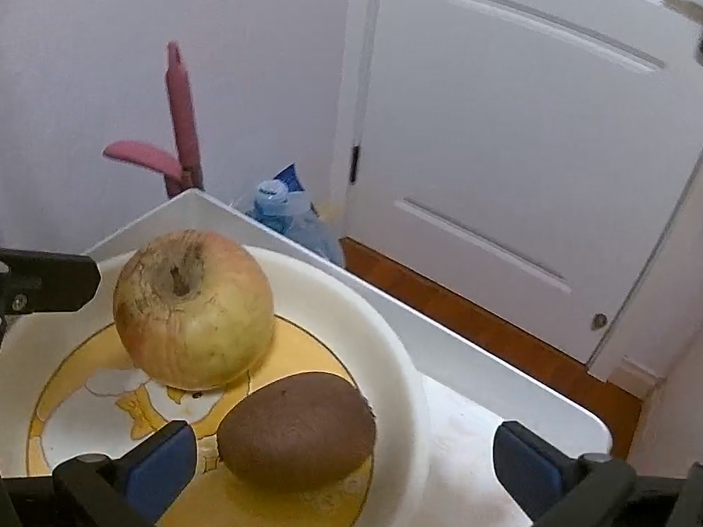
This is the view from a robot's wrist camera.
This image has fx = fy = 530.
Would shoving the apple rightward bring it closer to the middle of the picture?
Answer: Yes
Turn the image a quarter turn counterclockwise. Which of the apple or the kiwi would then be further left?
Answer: The apple
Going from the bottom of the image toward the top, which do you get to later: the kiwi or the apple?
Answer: The apple
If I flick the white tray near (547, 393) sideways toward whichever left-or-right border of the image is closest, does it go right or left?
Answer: Right
